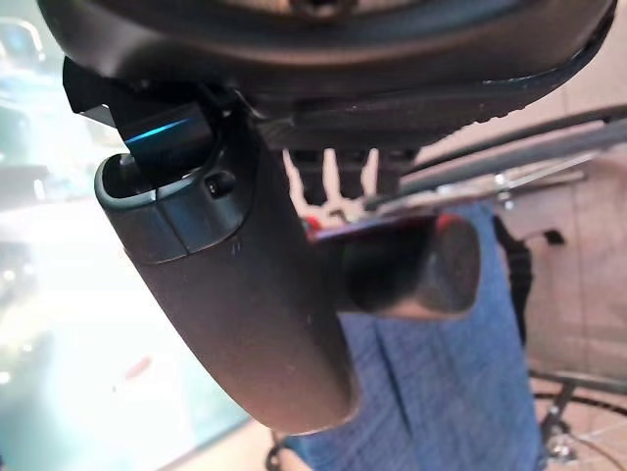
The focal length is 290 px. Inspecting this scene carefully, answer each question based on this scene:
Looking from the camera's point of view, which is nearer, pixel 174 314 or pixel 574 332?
pixel 174 314

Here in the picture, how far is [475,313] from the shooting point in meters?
0.379

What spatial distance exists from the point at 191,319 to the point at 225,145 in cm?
3.6

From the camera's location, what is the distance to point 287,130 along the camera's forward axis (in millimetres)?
75

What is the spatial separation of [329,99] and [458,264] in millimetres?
81

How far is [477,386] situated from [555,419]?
378 millimetres

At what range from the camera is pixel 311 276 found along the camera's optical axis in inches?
2.64

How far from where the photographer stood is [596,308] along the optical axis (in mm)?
633

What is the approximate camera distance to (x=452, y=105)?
2.38 inches

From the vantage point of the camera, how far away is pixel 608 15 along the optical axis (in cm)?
5.0

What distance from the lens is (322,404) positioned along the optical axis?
75mm

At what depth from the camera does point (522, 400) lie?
1.363 ft

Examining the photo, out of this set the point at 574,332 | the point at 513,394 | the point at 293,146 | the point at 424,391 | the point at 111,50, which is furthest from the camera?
the point at 574,332

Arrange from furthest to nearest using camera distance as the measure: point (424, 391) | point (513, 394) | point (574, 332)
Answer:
point (574, 332) > point (513, 394) > point (424, 391)

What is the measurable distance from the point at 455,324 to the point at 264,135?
34.7 cm

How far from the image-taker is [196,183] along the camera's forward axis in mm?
52

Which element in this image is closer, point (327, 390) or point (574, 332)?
point (327, 390)

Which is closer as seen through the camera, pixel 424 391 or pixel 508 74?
pixel 508 74

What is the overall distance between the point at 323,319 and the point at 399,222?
0.067 meters

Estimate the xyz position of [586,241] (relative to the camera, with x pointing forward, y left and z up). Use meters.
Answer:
(0.625, -0.578, 0.004)

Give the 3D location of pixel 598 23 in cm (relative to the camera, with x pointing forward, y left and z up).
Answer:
(4.9, -4.8, 3.7)

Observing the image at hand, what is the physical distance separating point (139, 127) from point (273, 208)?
0.090 ft

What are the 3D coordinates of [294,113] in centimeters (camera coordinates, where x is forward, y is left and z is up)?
(6.3, 0.4, 2.8)
